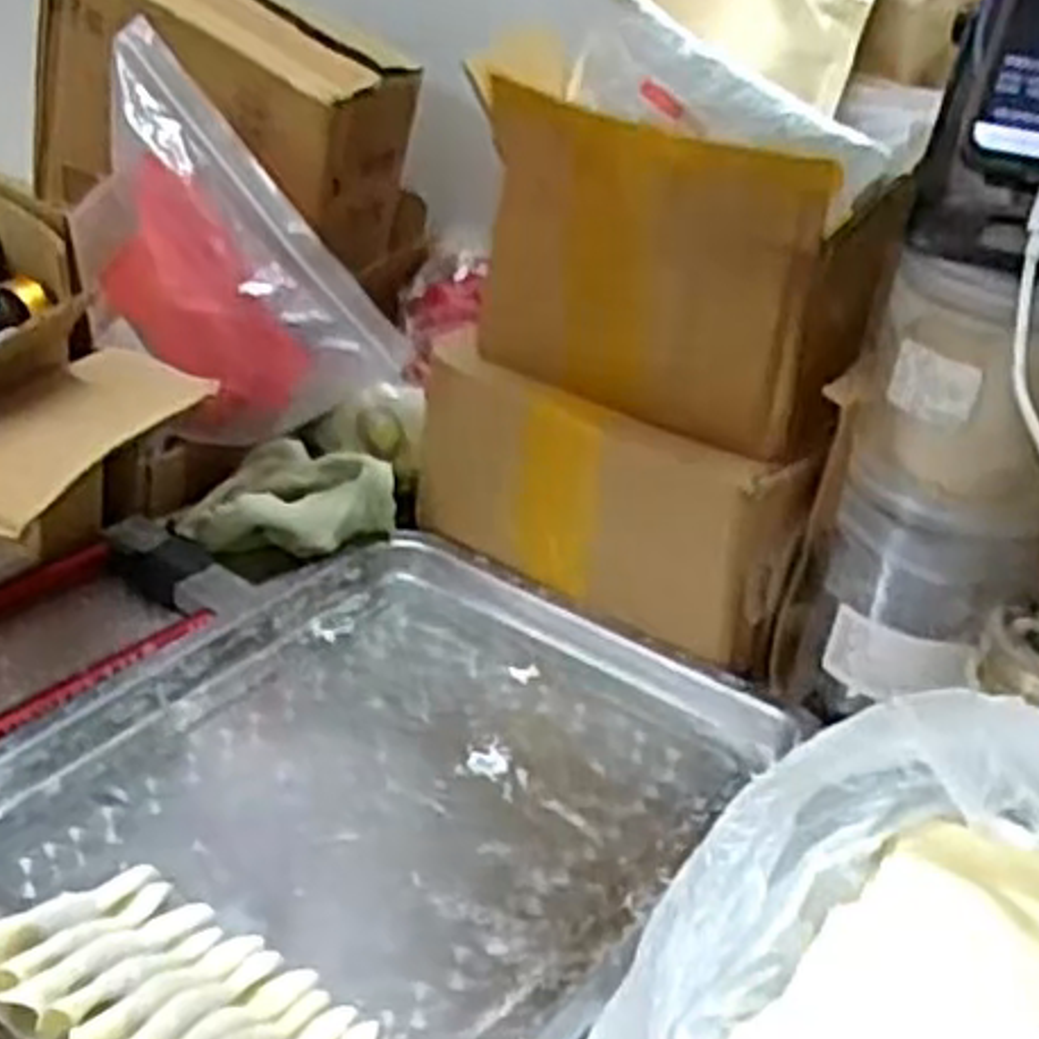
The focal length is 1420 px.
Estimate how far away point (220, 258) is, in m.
0.756
